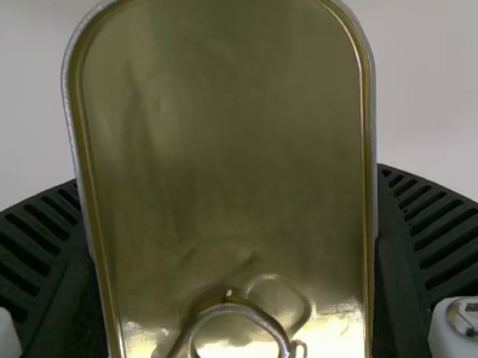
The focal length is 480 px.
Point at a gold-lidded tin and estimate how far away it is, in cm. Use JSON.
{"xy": [218, 99], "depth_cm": 8.4}
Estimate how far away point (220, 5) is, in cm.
8.2
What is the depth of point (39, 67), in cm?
21.0
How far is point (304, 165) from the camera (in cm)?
8.7
